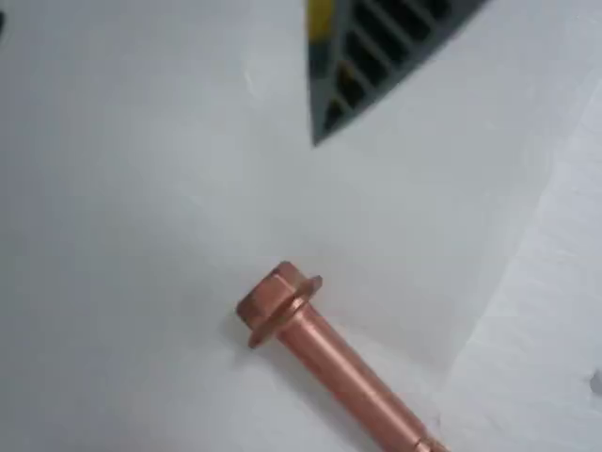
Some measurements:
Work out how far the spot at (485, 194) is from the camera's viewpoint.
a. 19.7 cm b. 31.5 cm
a
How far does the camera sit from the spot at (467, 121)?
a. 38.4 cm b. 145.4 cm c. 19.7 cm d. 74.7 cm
c
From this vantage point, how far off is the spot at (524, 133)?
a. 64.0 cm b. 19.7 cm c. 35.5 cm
b
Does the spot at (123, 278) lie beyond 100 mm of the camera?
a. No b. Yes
b
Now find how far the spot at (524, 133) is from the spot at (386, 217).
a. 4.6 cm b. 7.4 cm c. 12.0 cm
b
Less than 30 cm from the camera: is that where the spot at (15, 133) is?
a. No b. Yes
b
